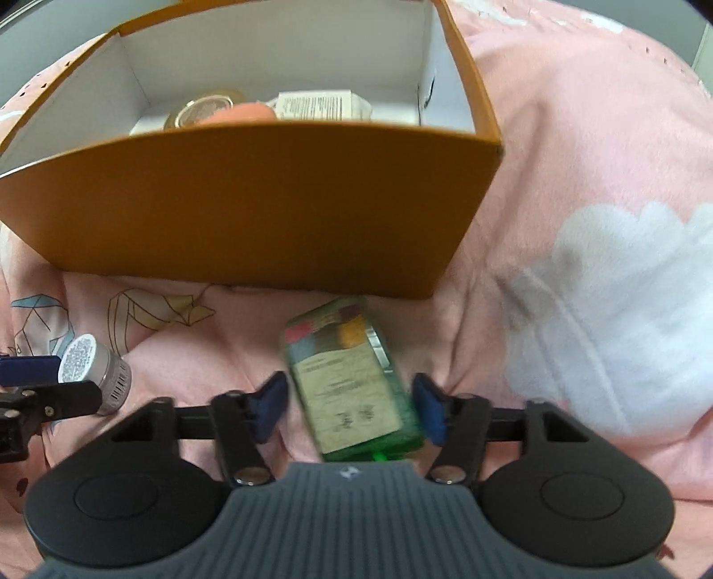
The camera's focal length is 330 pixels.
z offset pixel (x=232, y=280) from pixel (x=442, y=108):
25 mm.
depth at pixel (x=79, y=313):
180 mm.
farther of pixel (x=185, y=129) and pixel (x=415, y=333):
Pixel (x=415, y=333).
